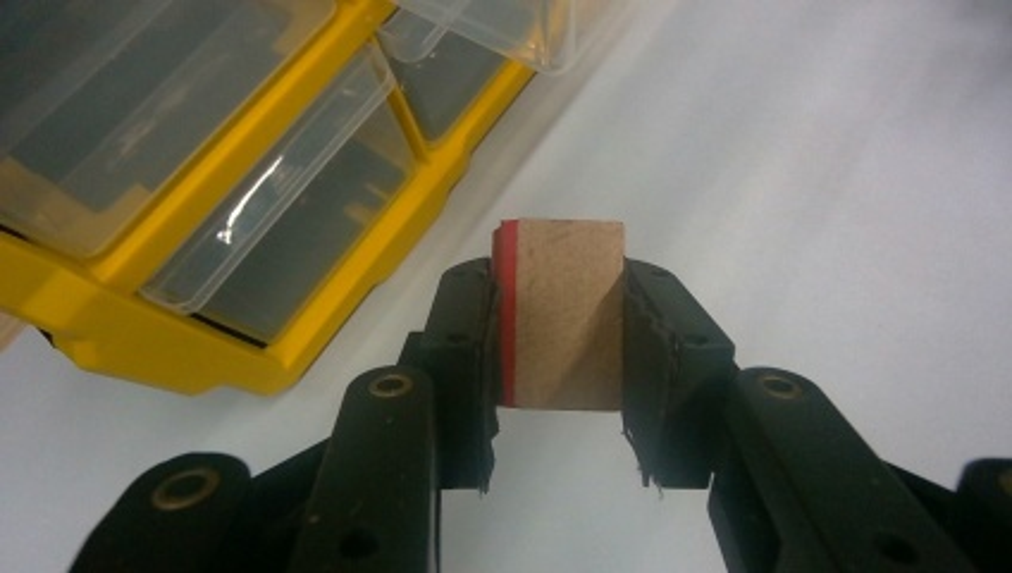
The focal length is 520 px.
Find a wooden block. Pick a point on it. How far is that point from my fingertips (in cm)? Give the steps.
Where the fingertips would meet: pixel (553, 316), depth ≈ 11.2 cm
Wooden block: pixel (559, 256), depth ≈ 8.8 cm
Ahead = object depth - fingertip depth = 8.8 - 11.2 = -2.4 cm
Right of the fingertips ≈ -0.1 cm
Down from the fingertips ≈ -1.2 cm
Straight-line distance = √(ahead² + right² + down²) = √((-2.4)² + (-0.1)² + (-1.2)²) = 2.7 cm
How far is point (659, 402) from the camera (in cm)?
7.5
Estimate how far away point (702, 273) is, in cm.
24.8
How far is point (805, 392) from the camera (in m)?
0.068
